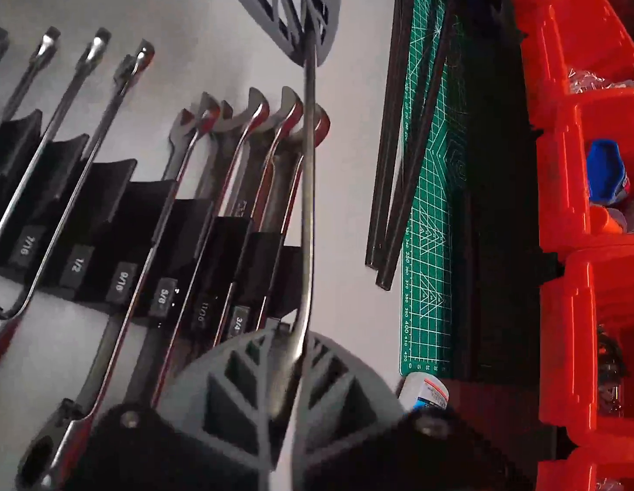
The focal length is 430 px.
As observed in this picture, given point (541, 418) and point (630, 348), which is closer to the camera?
point (541, 418)

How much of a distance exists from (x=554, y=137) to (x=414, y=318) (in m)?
0.154

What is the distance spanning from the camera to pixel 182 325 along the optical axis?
0.174 meters

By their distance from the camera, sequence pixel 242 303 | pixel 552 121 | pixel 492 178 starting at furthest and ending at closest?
1. pixel 492 178
2. pixel 552 121
3. pixel 242 303

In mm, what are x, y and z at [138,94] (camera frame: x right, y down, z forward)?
(-88, -75, 197)

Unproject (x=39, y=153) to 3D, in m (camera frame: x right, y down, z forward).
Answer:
(-0.106, -0.035, 0.147)

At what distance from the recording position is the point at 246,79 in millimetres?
244

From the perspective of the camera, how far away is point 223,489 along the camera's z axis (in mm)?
63

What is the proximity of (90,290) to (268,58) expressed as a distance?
182 mm

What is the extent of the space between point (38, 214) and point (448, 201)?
310 millimetres

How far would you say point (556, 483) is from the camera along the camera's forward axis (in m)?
0.209

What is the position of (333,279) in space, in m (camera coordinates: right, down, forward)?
(0.011, 0.021, 0.263)

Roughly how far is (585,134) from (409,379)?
20.3 centimetres

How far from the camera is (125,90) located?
180mm

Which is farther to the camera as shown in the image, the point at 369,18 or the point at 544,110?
the point at 369,18

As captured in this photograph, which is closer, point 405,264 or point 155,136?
point 155,136

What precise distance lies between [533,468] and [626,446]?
234mm

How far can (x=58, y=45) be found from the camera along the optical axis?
0.567 ft

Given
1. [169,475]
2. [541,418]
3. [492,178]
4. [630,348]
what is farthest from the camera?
[492,178]

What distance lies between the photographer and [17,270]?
13.6 centimetres

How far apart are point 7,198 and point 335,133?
0.205 metres

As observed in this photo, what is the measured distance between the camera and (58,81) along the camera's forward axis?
0.563ft

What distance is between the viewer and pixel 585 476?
19.4 cm
